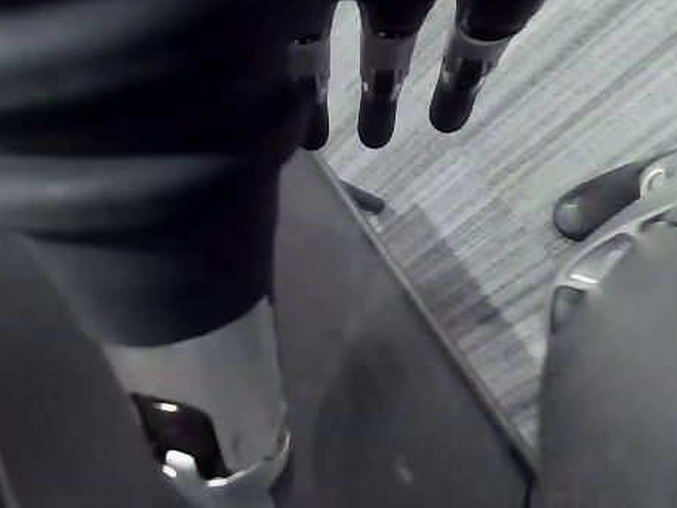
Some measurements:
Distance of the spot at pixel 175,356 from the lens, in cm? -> That's 7.1 cm.
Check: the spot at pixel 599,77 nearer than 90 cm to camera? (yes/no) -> yes
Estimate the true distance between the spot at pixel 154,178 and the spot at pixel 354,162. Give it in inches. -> About 27.8 in.
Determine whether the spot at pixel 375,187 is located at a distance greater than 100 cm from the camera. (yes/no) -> no
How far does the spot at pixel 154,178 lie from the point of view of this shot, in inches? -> I'd estimate 1.9 in.
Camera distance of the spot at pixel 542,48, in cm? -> Its depth is about 61.1 cm.
